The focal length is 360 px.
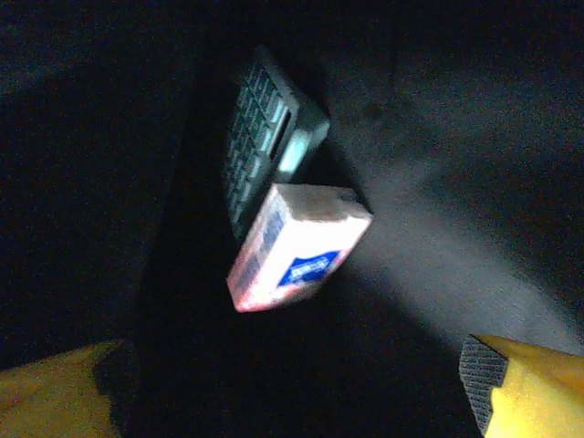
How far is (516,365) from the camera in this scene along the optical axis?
0.07 m

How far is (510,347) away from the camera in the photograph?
0.264 feet

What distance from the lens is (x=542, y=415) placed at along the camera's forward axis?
0.07 m

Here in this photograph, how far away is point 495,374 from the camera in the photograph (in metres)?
0.08

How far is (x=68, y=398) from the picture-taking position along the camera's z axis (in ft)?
0.22

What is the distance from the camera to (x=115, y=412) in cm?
8.4

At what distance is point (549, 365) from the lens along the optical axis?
7.2cm

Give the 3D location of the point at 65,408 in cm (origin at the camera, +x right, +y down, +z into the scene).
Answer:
(-4.3, 3.6, 6.7)

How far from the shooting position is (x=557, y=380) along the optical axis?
2.64 inches

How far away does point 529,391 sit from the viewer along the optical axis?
0.224ft

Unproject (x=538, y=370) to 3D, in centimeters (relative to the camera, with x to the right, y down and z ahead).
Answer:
(4.8, 3.0, 7.0)

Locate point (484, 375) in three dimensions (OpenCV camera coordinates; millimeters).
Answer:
(45, 37, 84)
